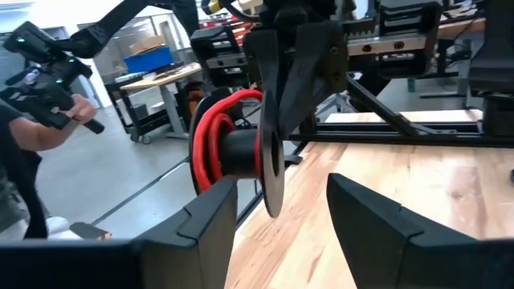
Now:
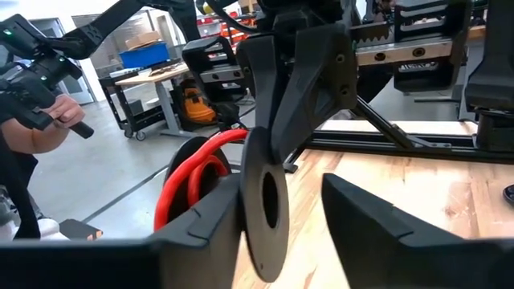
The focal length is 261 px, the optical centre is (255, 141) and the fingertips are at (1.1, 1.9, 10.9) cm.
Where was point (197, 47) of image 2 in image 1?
[203, 37]
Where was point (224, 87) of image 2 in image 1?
[227, 72]
